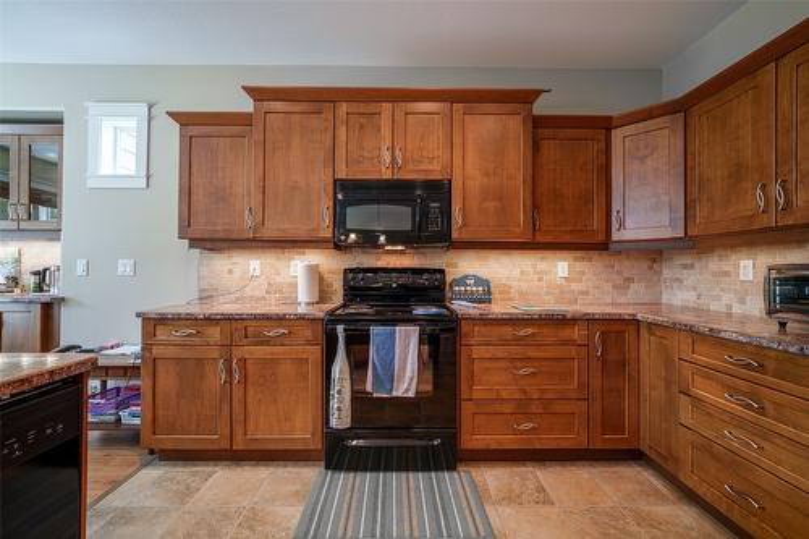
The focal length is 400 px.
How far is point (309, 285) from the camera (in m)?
2.812
